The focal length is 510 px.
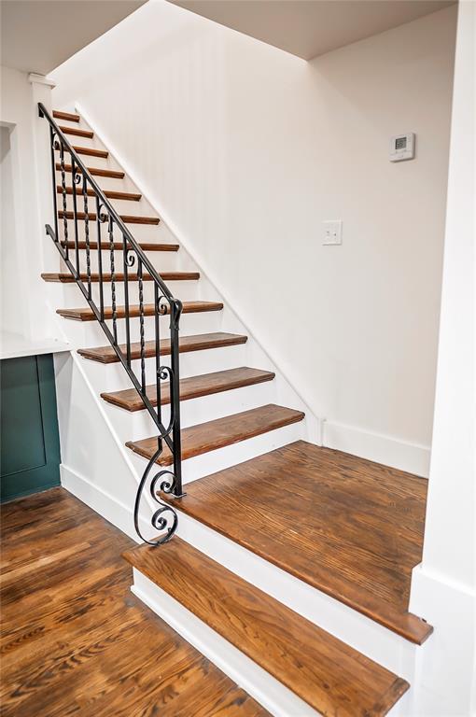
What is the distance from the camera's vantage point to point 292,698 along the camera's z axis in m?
1.46

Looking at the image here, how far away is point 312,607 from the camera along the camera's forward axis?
5.39 feet

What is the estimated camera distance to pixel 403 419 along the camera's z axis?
7.93 feet

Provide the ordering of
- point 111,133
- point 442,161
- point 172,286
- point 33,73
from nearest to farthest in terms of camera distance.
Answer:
point 442,161 → point 33,73 → point 172,286 → point 111,133

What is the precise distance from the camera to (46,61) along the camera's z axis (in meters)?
2.53

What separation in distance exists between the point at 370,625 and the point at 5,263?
2.74 metres

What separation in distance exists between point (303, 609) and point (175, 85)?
320 centimetres

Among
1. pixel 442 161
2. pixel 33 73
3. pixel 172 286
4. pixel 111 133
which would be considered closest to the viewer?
pixel 442 161

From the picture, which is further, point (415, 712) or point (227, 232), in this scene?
point (227, 232)

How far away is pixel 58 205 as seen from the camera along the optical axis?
3.27m

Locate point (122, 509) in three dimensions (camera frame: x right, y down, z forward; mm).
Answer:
(-560, 733, 2455)

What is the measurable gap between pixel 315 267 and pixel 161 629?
183 cm

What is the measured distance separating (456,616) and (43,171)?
279 centimetres

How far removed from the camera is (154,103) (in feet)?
11.6

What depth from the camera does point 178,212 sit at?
137 inches

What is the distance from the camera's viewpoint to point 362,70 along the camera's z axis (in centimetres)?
232

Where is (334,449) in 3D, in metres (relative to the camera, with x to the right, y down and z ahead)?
(0.52, 0.49, 2.71)

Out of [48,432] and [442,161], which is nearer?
[442,161]

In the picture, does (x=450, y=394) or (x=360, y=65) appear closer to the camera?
(x=450, y=394)

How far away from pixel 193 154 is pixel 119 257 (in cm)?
83

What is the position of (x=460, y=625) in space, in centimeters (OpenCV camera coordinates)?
(59, 70, 133)

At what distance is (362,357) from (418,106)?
1143 mm

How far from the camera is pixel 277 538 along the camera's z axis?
1842 millimetres
